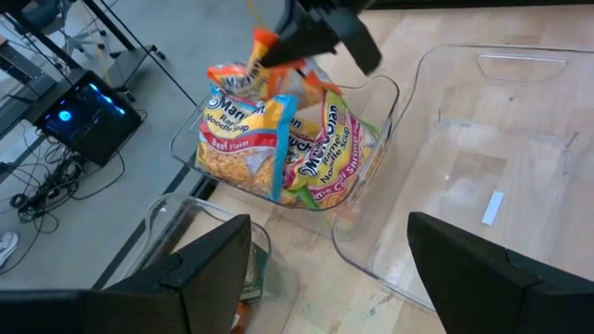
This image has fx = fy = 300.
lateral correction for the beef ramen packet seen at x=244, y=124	left
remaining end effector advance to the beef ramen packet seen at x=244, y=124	0.239 m
